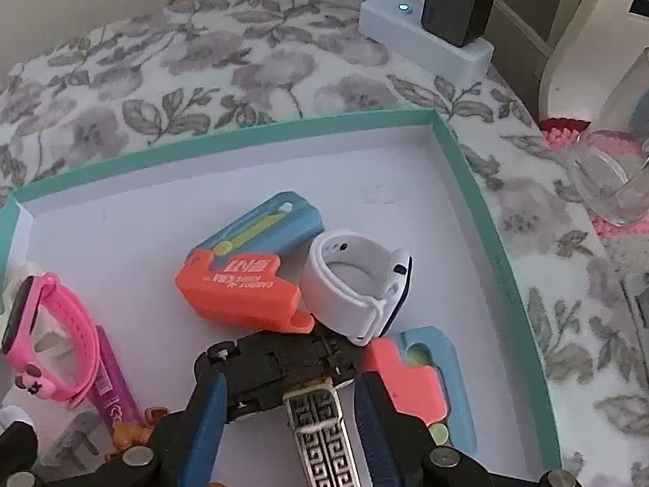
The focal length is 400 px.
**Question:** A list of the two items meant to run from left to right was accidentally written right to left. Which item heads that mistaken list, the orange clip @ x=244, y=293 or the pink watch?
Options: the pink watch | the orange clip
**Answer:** the orange clip

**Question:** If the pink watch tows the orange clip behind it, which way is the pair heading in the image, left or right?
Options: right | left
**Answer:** left

